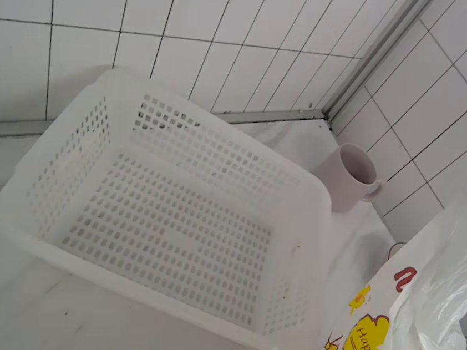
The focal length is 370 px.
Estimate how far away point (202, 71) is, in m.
0.612
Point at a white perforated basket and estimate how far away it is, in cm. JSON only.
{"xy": [143, 194], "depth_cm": 53.1}
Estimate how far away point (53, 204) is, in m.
0.420
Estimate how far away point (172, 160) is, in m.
0.569
